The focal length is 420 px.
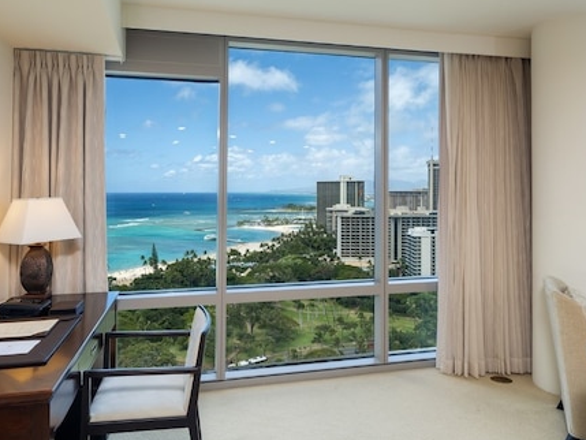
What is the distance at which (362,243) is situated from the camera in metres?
3.59

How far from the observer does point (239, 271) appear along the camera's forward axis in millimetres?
3288

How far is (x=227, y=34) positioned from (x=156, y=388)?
240 centimetres

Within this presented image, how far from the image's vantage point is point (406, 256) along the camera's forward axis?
3.67 m

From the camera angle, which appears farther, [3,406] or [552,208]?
[552,208]

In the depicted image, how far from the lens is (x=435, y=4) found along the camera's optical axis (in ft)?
9.82

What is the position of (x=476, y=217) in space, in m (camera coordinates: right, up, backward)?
(1.47, 0.01, -3.46)

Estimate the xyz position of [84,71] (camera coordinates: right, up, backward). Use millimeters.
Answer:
(-1399, 984, -2759)

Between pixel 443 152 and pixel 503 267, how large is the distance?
42.2 inches

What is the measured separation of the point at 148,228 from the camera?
309 centimetres

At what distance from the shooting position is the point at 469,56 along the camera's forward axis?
3534 mm

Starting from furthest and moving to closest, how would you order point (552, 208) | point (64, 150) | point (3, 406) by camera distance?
point (552, 208), point (64, 150), point (3, 406)

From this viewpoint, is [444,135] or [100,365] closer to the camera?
[100,365]

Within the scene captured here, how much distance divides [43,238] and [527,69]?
391 cm

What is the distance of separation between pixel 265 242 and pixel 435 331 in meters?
1.71

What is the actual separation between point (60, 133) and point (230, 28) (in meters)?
1.38

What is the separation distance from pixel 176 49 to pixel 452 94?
2184 millimetres

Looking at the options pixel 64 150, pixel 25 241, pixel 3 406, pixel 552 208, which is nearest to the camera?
pixel 3 406

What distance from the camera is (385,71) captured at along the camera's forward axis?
11.6ft

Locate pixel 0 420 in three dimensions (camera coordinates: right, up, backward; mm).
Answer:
(-954, -653, -1267)

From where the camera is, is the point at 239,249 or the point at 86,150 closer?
the point at 86,150

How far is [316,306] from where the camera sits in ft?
11.4

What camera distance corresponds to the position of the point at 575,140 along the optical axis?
10.2ft
